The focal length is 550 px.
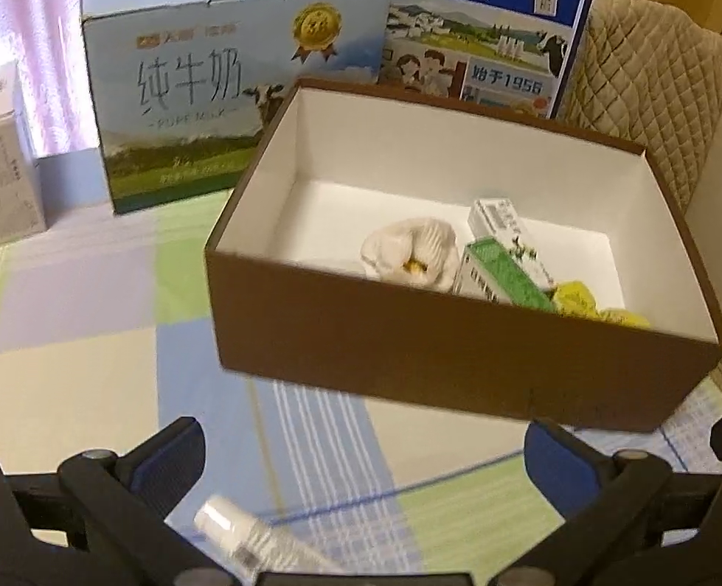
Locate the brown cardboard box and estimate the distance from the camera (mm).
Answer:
(454, 361), 342 mm

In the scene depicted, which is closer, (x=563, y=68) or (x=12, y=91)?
(x=12, y=91)

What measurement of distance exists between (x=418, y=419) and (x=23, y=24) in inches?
52.43

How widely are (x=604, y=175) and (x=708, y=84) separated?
46.8 cm

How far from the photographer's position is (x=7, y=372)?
0.362m

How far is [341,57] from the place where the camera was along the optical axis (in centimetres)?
47.9

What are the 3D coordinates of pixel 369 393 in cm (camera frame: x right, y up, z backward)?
(0.6, -7.0, -38.4)

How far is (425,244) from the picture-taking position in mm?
434

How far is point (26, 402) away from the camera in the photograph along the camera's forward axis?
0.348m

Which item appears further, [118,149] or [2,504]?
[118,149]

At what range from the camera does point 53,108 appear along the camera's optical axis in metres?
1.253

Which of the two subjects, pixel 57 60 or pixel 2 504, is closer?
pixel 2 504

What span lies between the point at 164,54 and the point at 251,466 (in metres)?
0.326

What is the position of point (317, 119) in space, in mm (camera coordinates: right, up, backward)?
(-41, 163, -501)

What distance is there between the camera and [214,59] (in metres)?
0.426

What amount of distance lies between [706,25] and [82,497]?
3.316 feet

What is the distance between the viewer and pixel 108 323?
0.407m

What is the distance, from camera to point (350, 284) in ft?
1.007

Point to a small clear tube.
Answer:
(263, 542)
